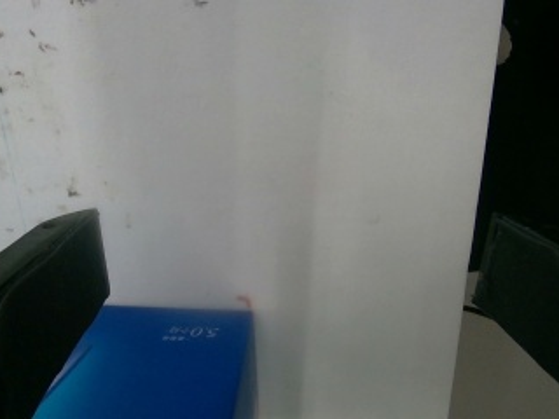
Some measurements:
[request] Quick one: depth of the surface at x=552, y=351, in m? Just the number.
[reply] 0.075
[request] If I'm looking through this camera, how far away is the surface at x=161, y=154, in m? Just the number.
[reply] 0.234
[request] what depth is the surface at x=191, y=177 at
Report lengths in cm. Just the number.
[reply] 23.7
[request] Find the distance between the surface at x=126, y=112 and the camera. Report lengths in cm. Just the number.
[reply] 22.7
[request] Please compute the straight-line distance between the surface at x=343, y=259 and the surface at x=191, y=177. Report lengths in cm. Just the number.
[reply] 11.1
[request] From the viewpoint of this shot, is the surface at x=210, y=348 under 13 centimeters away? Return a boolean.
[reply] false
